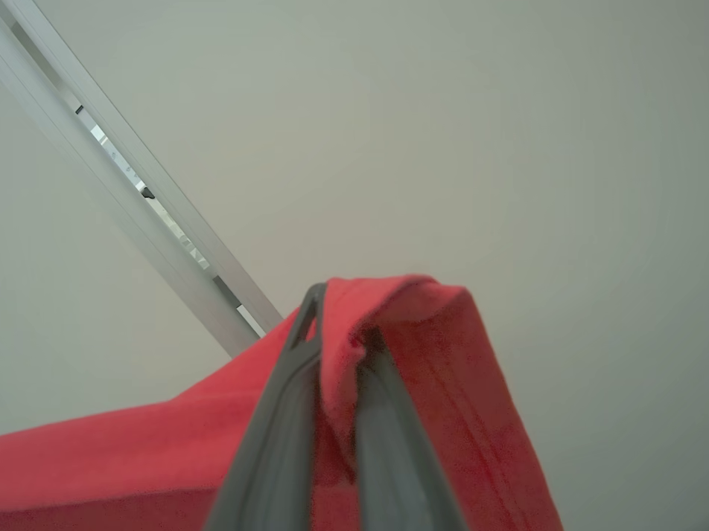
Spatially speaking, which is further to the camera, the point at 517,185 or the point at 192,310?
the point at 192,310

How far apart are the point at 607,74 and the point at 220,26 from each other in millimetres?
388

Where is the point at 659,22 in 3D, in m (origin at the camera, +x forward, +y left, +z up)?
(0.355, -0.288, 0.230)

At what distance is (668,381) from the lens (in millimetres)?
422

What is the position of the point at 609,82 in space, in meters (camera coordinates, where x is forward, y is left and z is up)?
(0.366, -0.244, 0.176)

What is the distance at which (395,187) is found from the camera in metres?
0.389

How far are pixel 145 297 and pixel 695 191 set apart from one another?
60.0 cm

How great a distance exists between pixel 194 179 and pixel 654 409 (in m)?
0.572

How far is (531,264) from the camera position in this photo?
1.312 feet

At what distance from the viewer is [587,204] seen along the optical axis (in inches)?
15.28

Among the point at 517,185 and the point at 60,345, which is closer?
the point at 517,185

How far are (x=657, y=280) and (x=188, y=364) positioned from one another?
52.6 centimetres

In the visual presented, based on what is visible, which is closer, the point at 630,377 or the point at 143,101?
the point at 143,101

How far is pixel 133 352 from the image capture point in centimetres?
43.0

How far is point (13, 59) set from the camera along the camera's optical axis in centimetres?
36.0

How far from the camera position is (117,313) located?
1.387 feet

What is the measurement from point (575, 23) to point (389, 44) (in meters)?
0.177

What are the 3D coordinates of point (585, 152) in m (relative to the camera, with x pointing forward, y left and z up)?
(0.379, -0.227, 0.111)

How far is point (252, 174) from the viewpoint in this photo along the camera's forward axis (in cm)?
39.1

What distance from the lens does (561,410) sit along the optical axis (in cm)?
43.0

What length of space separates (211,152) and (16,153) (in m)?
0.247
